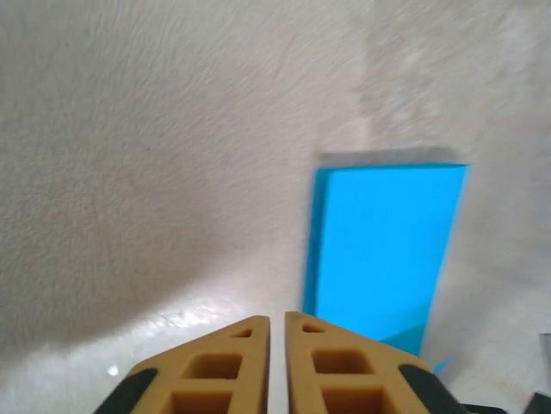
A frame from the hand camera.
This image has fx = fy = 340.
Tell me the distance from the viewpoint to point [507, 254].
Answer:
25.2 centimeters
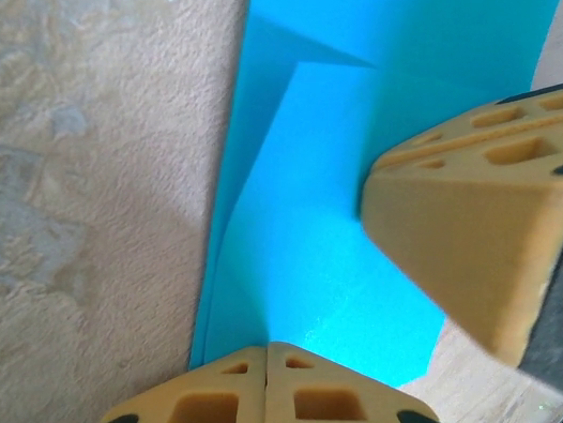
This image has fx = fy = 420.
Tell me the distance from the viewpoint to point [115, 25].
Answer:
5.2 centimeters
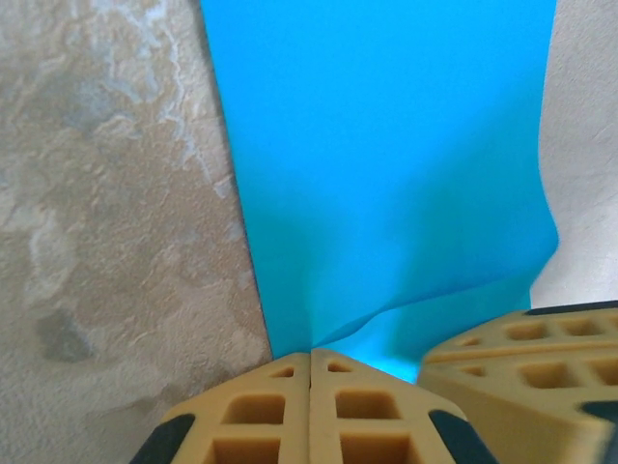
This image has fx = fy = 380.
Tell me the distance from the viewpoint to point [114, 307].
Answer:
6.7 centimeters
